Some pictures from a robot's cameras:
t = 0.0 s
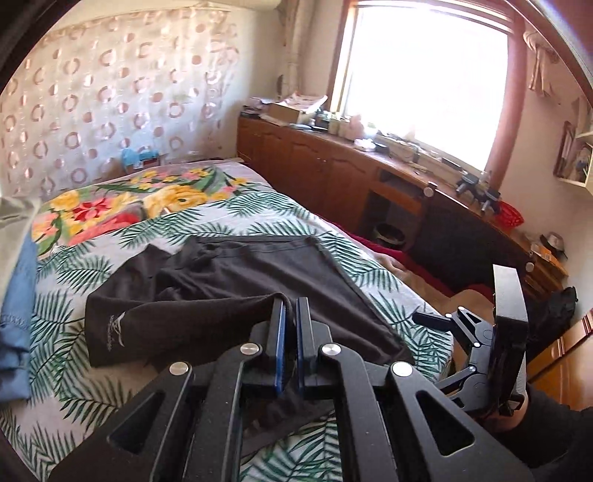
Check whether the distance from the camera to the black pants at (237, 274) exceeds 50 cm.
No

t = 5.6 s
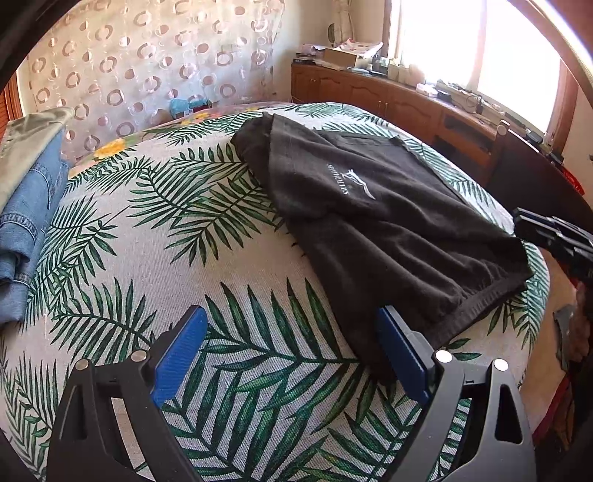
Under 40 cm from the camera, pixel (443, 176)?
Yes

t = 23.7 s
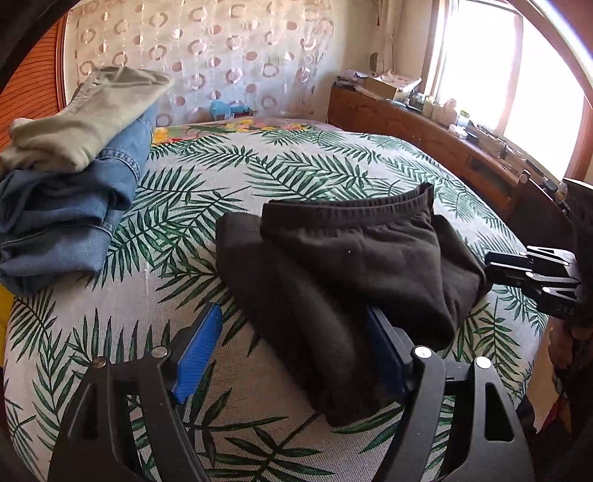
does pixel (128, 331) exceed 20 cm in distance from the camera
No

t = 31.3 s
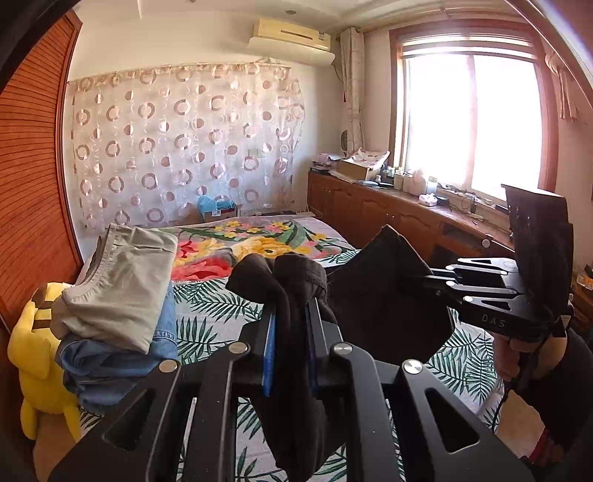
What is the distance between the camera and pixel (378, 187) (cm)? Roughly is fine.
169 cm

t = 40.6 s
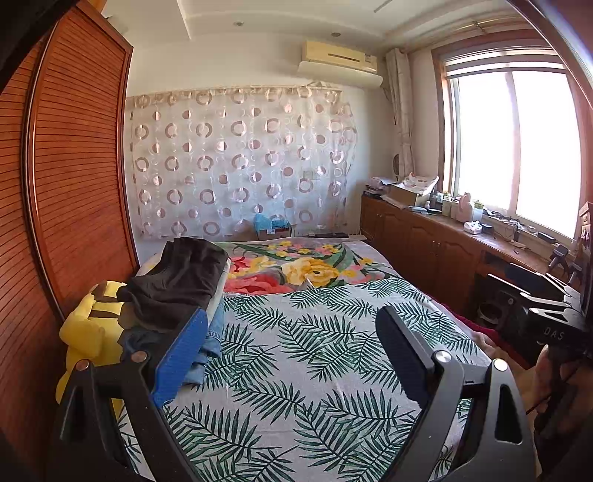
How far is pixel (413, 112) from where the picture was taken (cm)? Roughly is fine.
169 cm

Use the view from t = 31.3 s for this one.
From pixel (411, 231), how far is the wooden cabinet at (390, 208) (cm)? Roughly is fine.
24 cm

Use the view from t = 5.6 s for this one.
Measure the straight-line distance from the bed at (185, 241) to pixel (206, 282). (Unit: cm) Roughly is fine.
4 cm

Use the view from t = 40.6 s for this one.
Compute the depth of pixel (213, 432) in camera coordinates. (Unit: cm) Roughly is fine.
22 cm

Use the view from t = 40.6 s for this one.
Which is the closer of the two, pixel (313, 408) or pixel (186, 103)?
Pixel (313, 408)

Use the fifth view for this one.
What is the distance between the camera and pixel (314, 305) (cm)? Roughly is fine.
50 cm

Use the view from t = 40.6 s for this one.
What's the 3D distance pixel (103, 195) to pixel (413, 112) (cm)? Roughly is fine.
249 cm

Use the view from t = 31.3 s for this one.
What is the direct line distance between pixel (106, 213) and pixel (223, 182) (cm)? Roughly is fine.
112 cm

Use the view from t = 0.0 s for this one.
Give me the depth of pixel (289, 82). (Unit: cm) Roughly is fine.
164 cm

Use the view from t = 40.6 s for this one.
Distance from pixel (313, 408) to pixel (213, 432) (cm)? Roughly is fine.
14 cm

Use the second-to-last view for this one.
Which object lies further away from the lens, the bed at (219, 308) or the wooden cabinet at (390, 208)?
The wooden cabinet

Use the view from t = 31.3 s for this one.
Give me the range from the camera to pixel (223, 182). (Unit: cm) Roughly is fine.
193 cm

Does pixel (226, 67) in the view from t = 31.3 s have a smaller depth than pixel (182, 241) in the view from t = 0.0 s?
No

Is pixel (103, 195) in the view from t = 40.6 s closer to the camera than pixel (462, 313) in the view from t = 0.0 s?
No

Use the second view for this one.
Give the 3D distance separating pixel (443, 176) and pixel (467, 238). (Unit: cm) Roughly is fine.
12 cm

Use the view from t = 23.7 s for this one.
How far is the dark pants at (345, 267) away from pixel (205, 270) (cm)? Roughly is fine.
9 cm

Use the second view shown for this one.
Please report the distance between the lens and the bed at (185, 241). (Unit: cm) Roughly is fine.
15 cm

